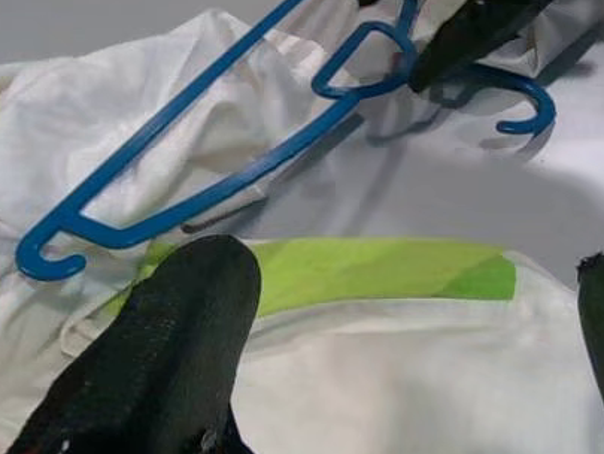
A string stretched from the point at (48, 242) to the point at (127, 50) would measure 4.0 inches.
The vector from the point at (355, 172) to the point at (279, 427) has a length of 5.4 inches.
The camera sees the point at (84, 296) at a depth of 9.6 inches.
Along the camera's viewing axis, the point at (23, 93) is 10.6 inches out.
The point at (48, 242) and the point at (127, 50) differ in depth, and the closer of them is the point at (48, 242).
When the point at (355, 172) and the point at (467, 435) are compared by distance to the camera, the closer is the point at (467, 435).
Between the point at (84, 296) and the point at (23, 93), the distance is 3.7 inches.
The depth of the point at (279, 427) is 7.3 inches.
